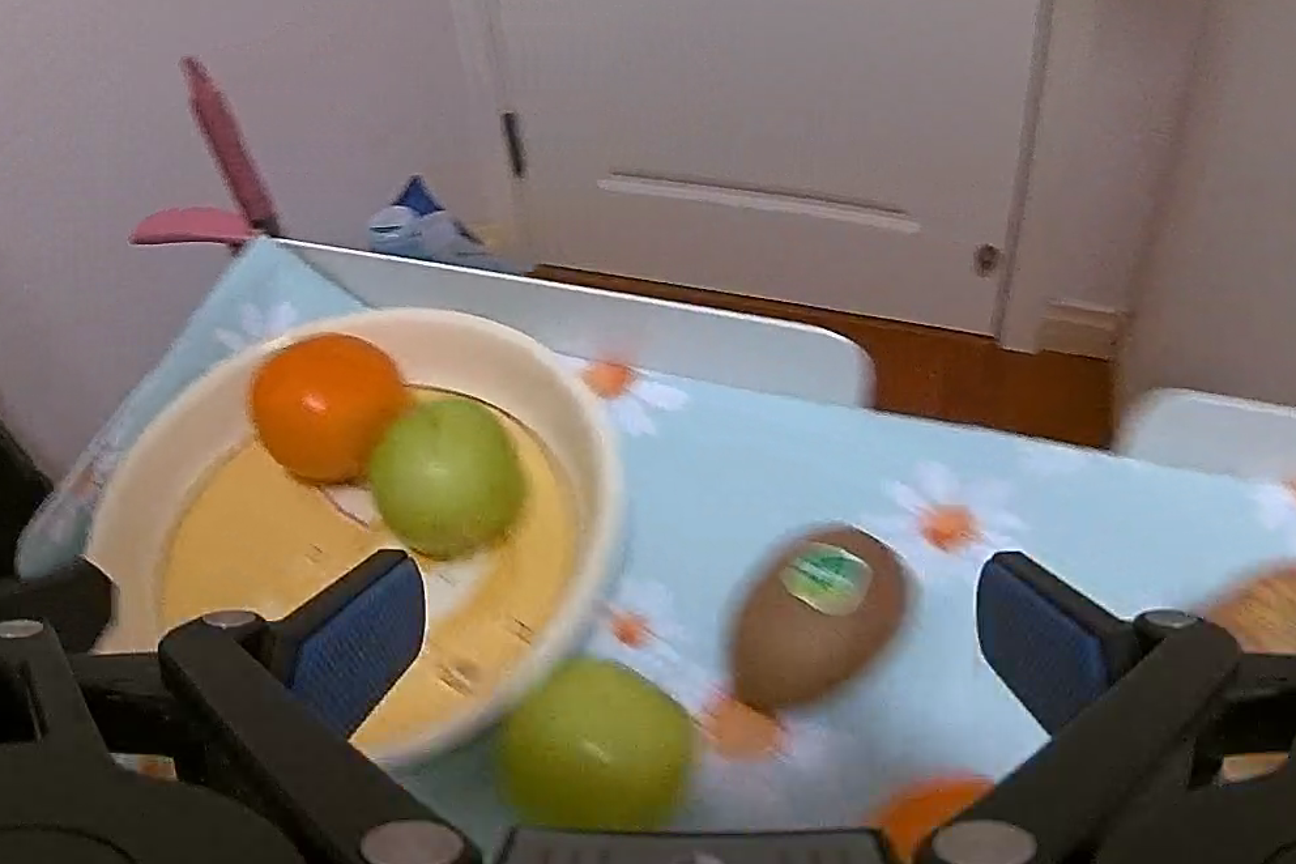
Q: If the brownish fruit @ <1288, 600> were shoved straight away from the kiwi @ <818, 614>, which way would it slide in the camera's view, left or right?
A: Right
Q: Would the test x > width / 2 evaluate to true for the light blue daisy cloth @ <1073, 497>?
A: Yes
Q: To drag the brownish fruit @ <1288, 600> away from the kiwi @ <818, 614>, should I pull it leftward in the picture?
A: No
